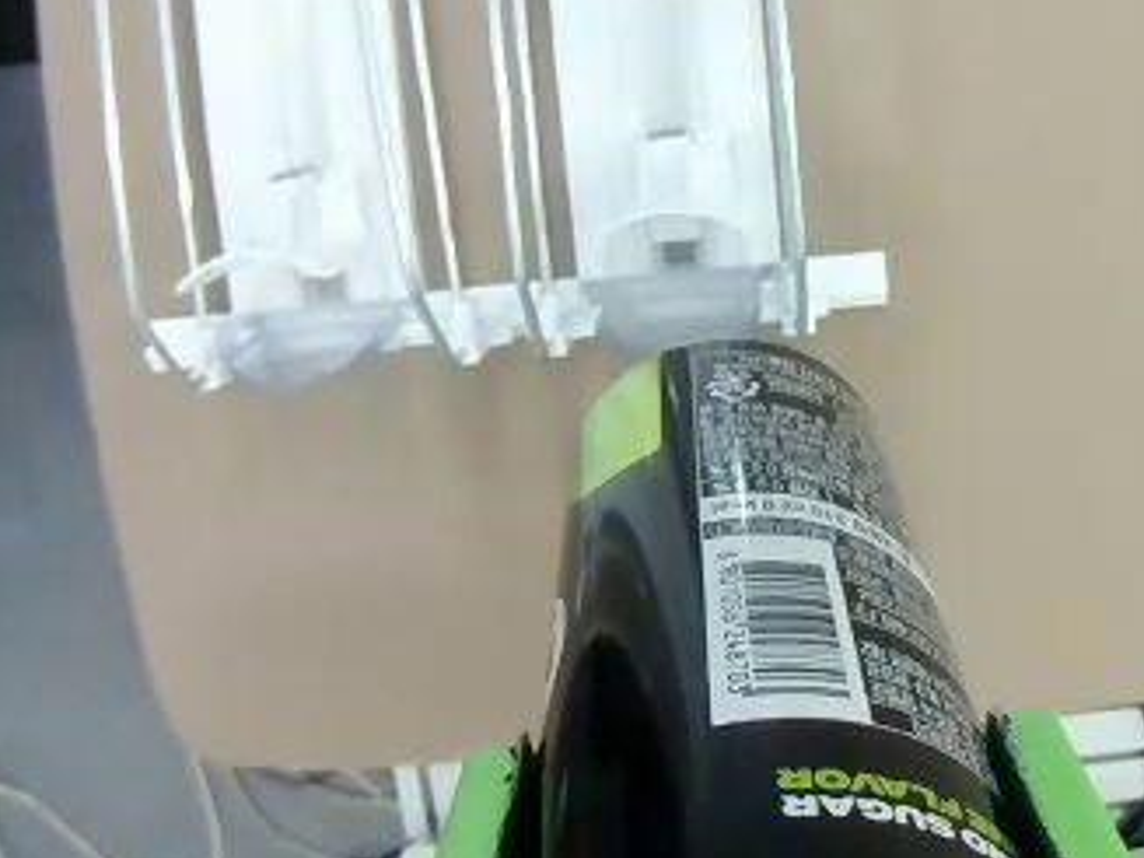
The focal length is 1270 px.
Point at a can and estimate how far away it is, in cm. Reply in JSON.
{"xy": [767, 590], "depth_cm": 14.6}
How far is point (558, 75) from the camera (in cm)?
38.4
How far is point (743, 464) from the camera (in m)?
0.174
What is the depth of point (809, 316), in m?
0.402
